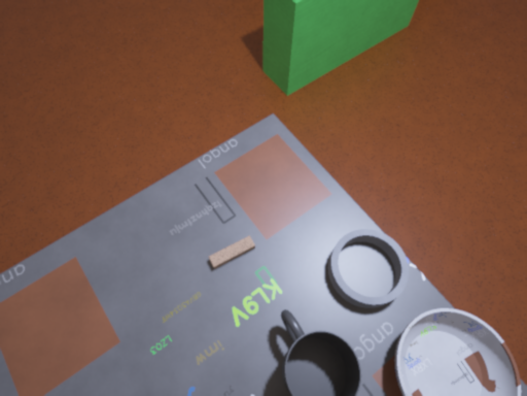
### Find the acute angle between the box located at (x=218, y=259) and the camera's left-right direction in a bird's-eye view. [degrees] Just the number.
29

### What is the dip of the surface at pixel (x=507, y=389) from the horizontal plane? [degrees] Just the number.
73

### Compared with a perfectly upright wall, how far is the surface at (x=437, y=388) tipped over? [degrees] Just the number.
90

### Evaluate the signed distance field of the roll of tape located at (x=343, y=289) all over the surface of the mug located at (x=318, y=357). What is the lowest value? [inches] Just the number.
2.1

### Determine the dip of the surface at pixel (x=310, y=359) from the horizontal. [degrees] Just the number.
0

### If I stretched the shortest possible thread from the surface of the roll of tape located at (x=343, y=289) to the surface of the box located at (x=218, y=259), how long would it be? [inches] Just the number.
3.7

